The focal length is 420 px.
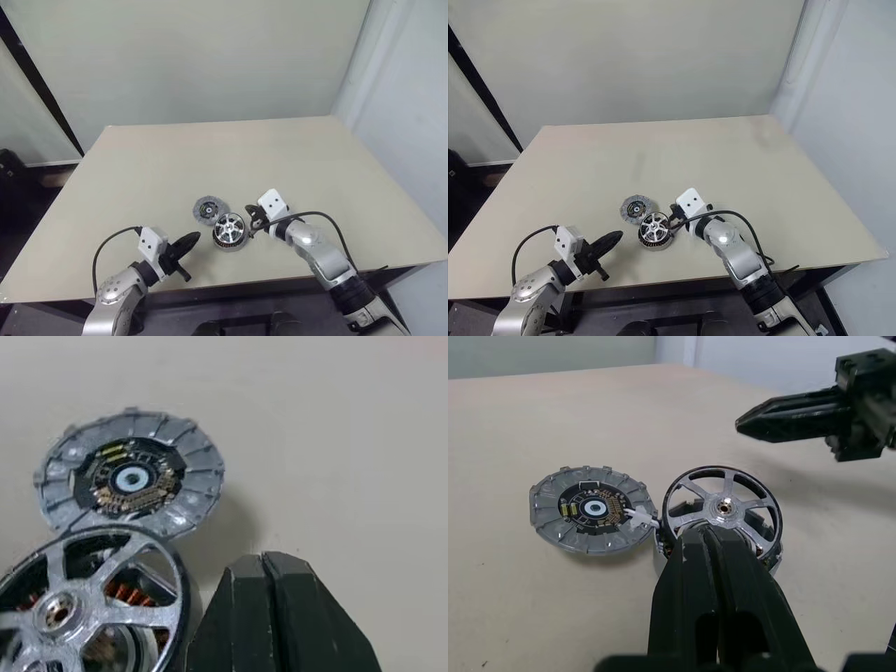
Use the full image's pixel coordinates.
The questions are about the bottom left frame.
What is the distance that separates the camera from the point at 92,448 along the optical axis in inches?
8.46

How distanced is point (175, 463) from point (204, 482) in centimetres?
1.9

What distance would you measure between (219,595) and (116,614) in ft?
0.213

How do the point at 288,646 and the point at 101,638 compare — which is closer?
the point at 288,646

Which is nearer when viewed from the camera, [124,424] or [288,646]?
[288,646]

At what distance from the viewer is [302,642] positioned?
0.209ft

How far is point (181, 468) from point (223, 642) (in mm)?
157

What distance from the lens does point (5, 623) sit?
12.8 centimetres

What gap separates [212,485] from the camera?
20.8 centimetres

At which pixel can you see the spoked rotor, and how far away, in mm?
[57,634], 124 mm

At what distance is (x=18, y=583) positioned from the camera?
0.139 meters

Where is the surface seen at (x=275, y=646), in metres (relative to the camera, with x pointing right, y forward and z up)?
(0.008, 0.065, -0.022)

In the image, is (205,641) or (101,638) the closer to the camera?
(205,641)

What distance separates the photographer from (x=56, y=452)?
0.213m

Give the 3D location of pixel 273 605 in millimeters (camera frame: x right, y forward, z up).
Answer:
(9, 74, -18)

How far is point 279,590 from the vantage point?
7.5cm

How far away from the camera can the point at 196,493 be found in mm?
204
